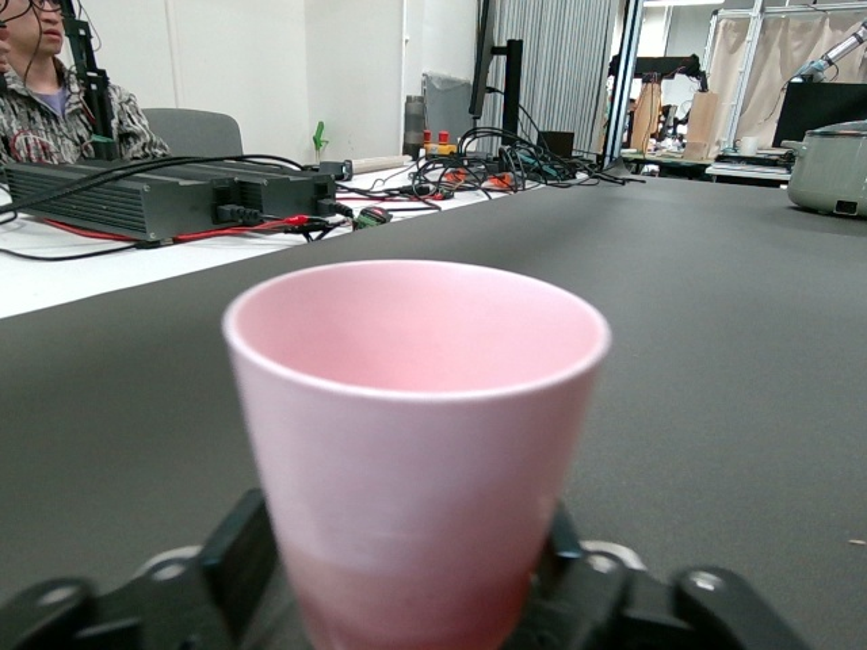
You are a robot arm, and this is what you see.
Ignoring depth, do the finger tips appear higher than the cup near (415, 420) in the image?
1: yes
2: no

2

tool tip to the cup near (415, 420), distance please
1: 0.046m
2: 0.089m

2

